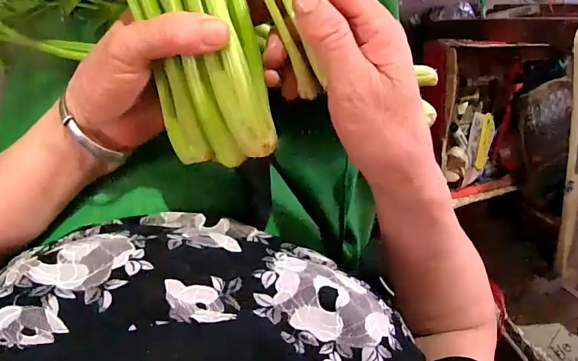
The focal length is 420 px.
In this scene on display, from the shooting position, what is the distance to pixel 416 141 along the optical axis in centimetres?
22.1

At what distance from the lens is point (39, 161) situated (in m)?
0.23

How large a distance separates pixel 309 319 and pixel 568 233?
43.0cm

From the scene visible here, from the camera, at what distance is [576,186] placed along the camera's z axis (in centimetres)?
43.8

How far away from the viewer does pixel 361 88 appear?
208 millimetres

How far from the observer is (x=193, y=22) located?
0.656 ft

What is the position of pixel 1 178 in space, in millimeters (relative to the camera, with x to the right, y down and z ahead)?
(-186, 5, 232)

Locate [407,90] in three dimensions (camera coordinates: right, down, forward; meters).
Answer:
(0.064, -0.045, 0.216)

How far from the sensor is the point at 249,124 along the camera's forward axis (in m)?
0.23

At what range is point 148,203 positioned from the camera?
0.28 meters

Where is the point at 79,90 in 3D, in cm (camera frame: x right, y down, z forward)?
(-12.0, -5.0, 21.8)

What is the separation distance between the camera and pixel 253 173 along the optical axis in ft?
1.04

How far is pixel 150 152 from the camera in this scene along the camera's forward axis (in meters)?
0.29
